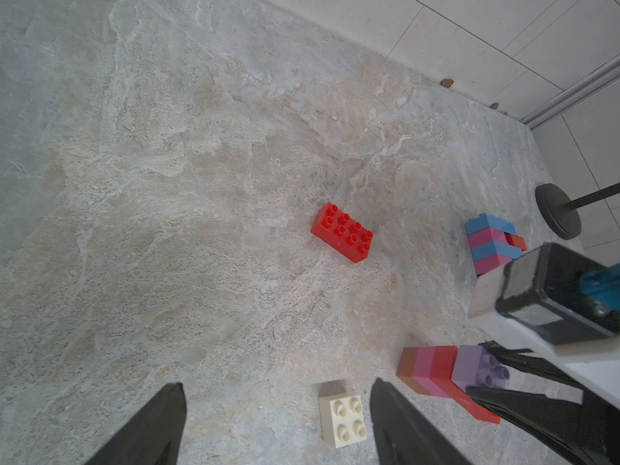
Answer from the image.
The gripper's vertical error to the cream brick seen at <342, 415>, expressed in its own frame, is 12.4 centimetres down.
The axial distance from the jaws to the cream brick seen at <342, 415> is 6.7 centimetres.
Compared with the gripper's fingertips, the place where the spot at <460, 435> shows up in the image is lower.
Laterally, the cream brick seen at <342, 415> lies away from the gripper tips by 5.2 centimetres right.
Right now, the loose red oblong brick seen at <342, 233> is 18.6 centimetres from the gripper tips.
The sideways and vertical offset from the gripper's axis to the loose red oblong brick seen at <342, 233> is 6.4 centimetres right and 2.1 centimetres down.
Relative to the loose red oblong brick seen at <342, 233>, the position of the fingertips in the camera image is lower.
